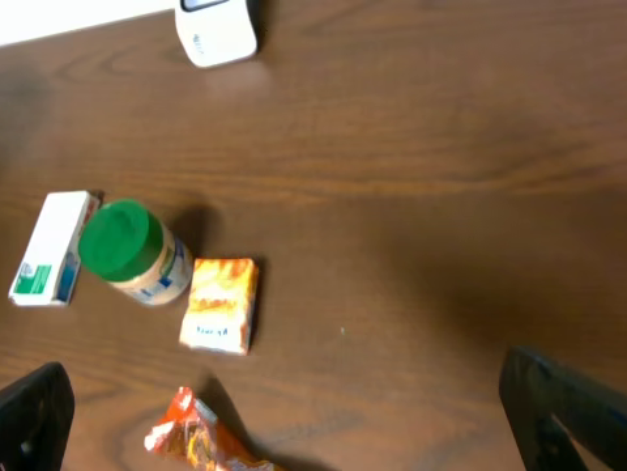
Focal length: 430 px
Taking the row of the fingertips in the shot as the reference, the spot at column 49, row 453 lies below it.
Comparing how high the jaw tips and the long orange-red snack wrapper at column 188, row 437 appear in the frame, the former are higher.
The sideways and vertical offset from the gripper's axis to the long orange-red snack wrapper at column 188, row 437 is 6 cm left and 18 cm down.
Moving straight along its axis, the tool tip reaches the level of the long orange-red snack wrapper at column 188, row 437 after 14 cm.
